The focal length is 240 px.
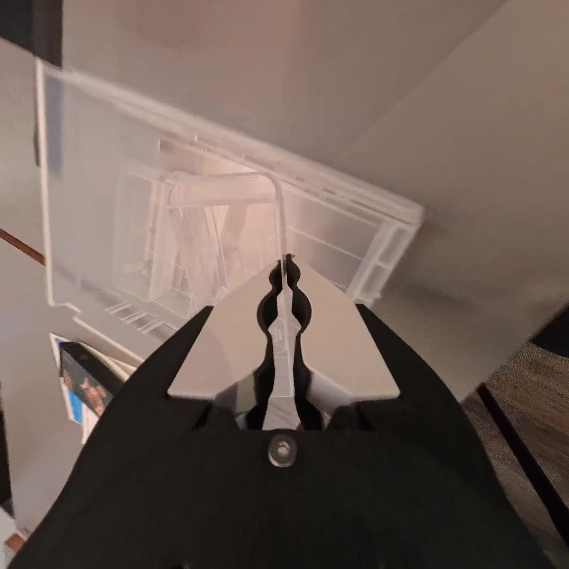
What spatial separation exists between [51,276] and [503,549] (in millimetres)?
341

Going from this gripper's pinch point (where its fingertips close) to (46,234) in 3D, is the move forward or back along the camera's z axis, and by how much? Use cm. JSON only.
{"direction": "forward", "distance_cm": 7.1}

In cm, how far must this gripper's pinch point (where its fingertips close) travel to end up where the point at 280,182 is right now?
12.3

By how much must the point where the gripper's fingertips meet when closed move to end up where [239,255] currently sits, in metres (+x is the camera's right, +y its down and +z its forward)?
(-0.045, -0.013, 0.083)

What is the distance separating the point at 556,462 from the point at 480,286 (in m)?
1.239

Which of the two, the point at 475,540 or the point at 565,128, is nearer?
the point at 475,540

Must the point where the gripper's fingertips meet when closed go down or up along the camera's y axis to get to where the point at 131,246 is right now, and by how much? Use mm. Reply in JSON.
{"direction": "up", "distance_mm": 37}

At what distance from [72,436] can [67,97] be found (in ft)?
2.159

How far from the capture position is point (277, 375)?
0.229 metres

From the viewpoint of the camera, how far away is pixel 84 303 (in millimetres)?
267

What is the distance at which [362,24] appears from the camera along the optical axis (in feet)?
0.614

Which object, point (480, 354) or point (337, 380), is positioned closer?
point (337, 380)

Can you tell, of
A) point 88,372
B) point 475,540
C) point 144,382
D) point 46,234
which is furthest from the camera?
point 88,372

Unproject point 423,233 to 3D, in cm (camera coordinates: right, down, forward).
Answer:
(12.6, -4.6, 21.6)

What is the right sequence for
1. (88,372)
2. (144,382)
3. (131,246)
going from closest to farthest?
(144,382) → (131,246) → (88,372)

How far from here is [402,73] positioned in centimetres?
18.8

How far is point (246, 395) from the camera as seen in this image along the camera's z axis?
6.9 cm

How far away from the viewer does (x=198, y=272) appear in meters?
0.232

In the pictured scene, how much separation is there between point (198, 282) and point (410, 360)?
20.6cm

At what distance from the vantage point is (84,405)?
1.580ft

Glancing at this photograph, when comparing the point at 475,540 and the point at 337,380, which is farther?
the point at 337,380

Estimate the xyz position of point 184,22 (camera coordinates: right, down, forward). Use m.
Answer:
(-0.095, -0.248, 0.226)

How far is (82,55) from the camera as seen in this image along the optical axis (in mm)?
269

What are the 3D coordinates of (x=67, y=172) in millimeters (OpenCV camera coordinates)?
(-295, -153, 325)

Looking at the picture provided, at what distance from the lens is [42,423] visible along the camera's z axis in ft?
1.861

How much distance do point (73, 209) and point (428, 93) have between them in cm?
44.3

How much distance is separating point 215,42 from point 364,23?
13.4cm
